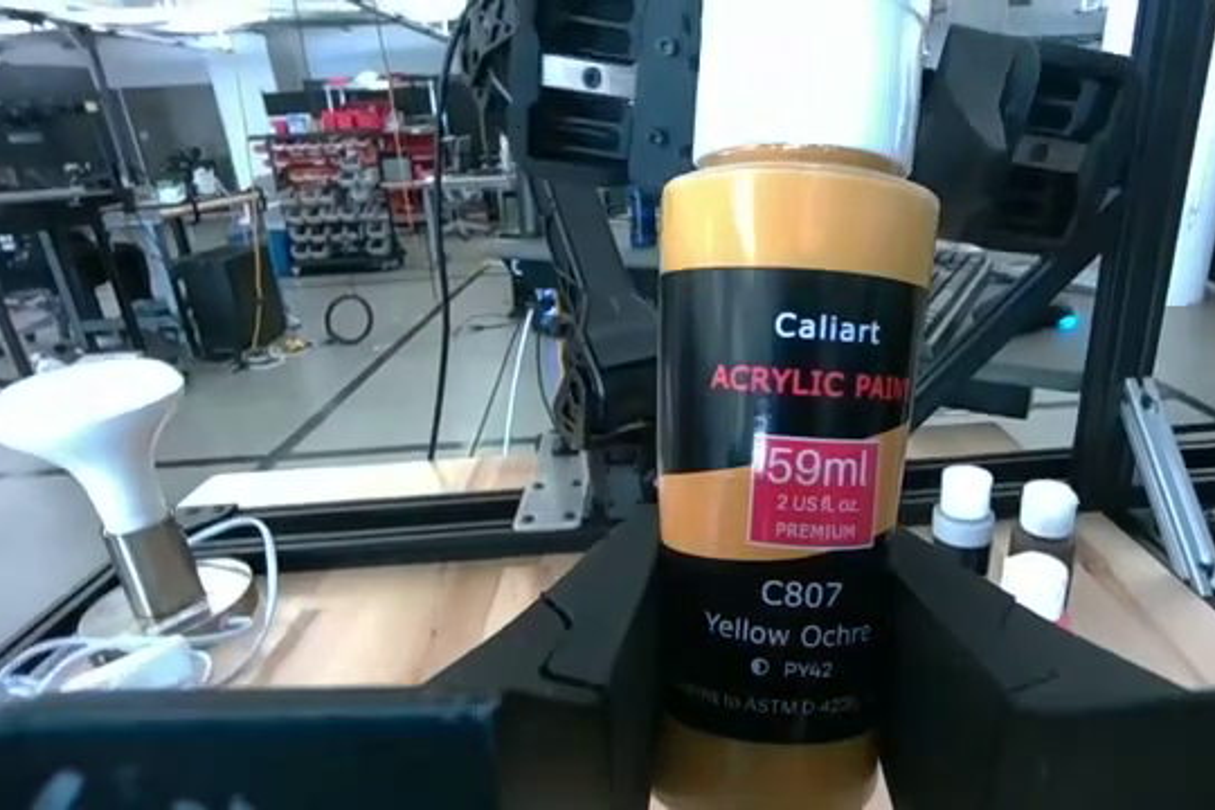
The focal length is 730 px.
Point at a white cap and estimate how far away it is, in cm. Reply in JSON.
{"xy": [808, 79], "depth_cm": 7.6}
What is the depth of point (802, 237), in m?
0.075
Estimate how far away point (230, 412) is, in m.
3.270
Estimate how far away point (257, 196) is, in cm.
417.9
